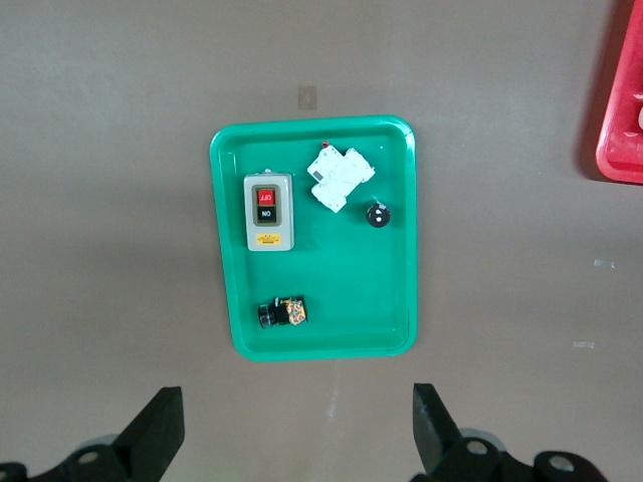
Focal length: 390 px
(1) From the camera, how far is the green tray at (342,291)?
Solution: Roughly 56.1 cm.
